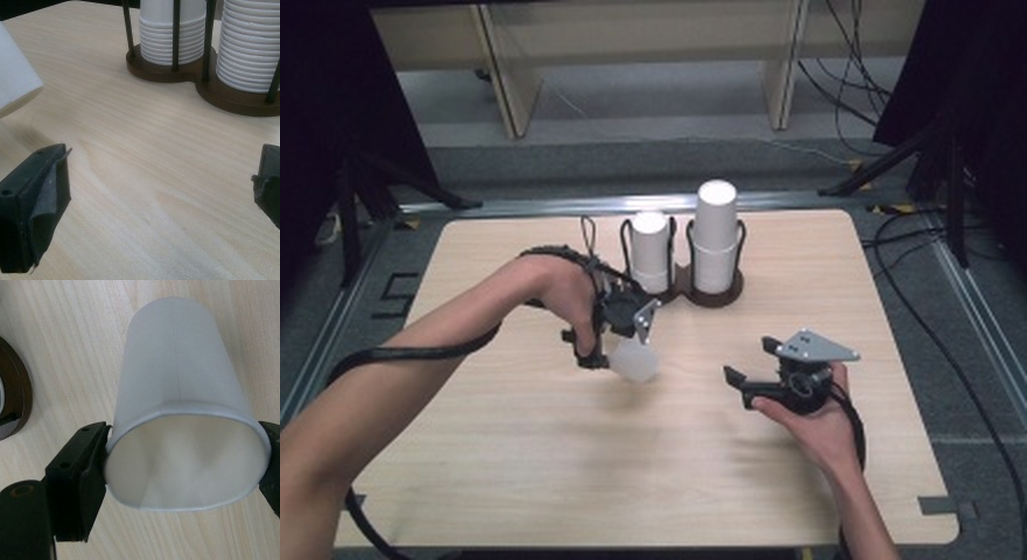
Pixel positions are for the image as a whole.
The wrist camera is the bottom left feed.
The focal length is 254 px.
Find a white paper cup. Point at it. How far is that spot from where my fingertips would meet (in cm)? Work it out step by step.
Where the fingertips would meet: at (182, 436), depth: about 11.4 cm
White paper cup: at (179, 397), depth: about 6.9 cm
Forward = object depth - fingertip depth = 6.9 - 11.4 = -4.5 cm
Right of the fingertips: about -0.5 cm
Down from the fingertips: about -1.4 cm
Straight-line distance = sqrt(forward^2 + right^2 + down^2) = sqrt((-4.5)^2 + (-0.5)^2 + (-1.4)^2) = 4.7 cm
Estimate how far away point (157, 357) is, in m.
0.083
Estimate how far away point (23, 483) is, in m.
0.067
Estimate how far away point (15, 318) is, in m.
0.209
